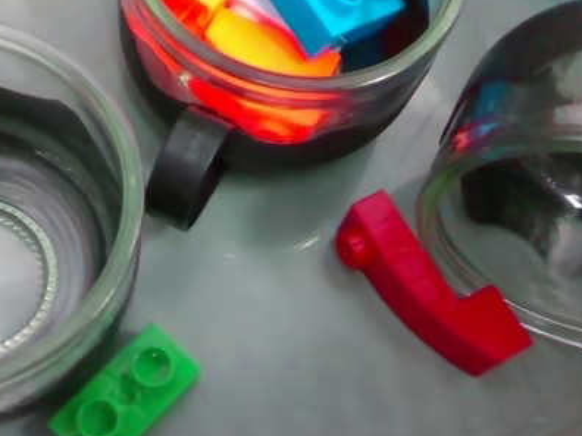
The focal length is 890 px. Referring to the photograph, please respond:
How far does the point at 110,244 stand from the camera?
0.622 feet

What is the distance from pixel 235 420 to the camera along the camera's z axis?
20.2cm

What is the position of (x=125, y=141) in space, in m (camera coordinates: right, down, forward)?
(-0.032, -0.015, 0.173)

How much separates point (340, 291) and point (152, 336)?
0.049m

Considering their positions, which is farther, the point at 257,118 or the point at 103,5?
the point at 103,5

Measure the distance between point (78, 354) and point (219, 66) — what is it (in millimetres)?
67

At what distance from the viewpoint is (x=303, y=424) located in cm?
20.4

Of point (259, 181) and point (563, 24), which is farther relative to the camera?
point (259, 181)

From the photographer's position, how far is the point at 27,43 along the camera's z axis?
6.91 inches

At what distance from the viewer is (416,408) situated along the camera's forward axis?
21.1cm

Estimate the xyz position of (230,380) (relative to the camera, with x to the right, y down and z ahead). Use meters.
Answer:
(-0.014, 0.038, 0.205)

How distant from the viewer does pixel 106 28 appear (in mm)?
236

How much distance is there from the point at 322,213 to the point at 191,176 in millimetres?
47

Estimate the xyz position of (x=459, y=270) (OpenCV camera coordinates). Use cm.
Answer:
(4.0, 1.3, 21.8)

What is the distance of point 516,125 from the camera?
0.582ft

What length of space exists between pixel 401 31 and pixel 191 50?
0.060 metres

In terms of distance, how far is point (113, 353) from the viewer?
20.2cm

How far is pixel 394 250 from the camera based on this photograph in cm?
21.3

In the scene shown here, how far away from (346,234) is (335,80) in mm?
43

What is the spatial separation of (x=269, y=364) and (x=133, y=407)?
0.035 m
